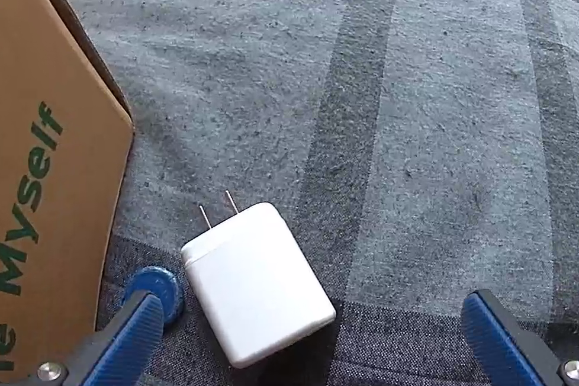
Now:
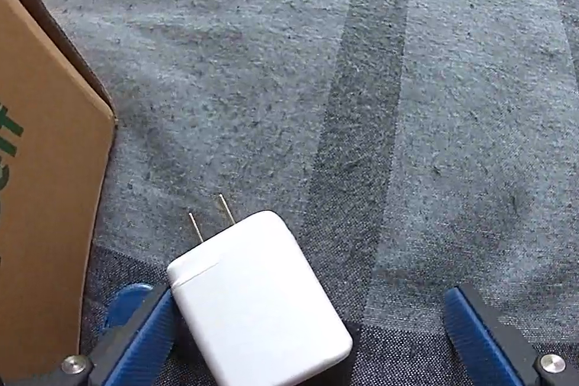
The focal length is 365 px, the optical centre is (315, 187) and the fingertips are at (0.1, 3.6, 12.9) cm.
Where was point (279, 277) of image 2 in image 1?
[274, 256]
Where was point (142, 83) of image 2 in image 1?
[158, 97]
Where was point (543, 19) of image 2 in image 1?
[510, 43]
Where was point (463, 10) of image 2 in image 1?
[437, 37]
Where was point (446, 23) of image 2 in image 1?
[421, 49]
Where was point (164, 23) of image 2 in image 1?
[176, 45]
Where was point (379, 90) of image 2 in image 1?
[361, 107]
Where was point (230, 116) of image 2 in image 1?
[235, 127]
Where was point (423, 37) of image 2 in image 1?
[400, 61]
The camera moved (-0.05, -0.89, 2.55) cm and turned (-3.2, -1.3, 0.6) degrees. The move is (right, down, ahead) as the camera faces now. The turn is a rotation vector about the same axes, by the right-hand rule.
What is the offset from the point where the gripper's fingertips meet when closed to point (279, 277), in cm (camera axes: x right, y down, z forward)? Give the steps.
Match in image 1: (274, 256)
Lens distortion: small
Without the rotation = (274, 256) rotated by (3.2, 1.3, -0.6) degrees = (283, 235)
Disparity in y = 235 - 277 = -42 px
Pixels from centre = 235 - 187 = 48 px
Depth = (focal length * move down - pixels from centre * move ahead) / disparity = (365 * (-0.89) - 48 * 2.55) / (-42) = (-324.85 - 122.4) / (-42) = -447.25 / (-42) = 10.6 cm
Right of the camera = (x - centre x) * depth / focal length = (279 - 315) * 10.6 / 365 = -1.0 cm
Down from the camera = (y - centre y) * depth / focal length = (277 - 187) * 10.6 / 365 = 2.6 cm
From the fingertips = (right, down, depth) - fingertips = (-1.0, 2.6, 10.6) - (0.1, 3.6, 12.9) = (-1.1, -1.0, -2.3) cm
Is that point where the fingertips would close? maybe
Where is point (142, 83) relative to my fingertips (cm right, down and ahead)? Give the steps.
Match in image 1: (158, 97)
Lens distortion: too large to triangulate
Estimated depth ~ 14.8 cm
Right of the camera ~ -7.8 cm
Down from the camera ~ -4.7 cm
From the fingertips = (right, down, depth) - fingertips = (-7.8, -4.7, 14.8) - (0.1, 3.6, 12.9) = (-7.9, -8.3, 1.9) cm
Is that point where the fingertips would close? no
